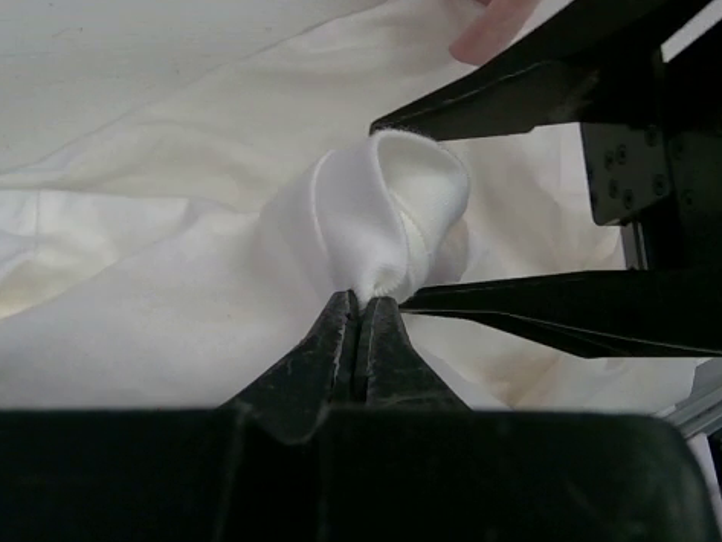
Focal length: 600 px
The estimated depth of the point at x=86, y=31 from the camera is 32.0 centimetres.
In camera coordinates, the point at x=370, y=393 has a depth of 8.7 centimetres.
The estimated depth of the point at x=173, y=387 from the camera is 25.1 centimetres.
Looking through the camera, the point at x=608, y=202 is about 19.7 centimetres away.
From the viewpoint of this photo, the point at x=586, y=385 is 32.5 centimetres away.
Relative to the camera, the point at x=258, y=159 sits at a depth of 35.1 centimetres.
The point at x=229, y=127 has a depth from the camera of 34.5 centimetres.
